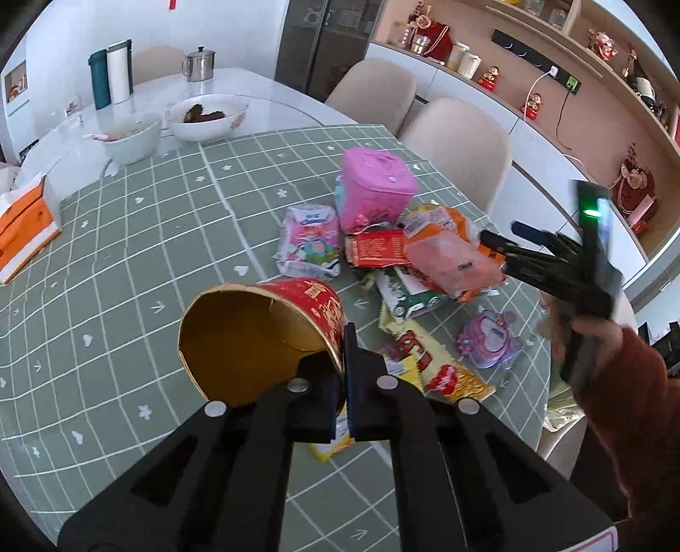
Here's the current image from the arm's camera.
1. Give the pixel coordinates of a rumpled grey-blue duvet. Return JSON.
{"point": null}
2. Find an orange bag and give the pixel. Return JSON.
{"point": [451, 255]}
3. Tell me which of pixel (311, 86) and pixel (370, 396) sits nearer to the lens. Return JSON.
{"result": "pixel (370, 396)"}
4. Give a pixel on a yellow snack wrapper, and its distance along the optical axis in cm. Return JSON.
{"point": [442, 370], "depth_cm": 22.1}
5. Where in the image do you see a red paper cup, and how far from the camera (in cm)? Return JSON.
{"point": [264, 336], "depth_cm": 14.2}
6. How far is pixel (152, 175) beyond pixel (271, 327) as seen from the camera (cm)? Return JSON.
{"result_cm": 16.4}
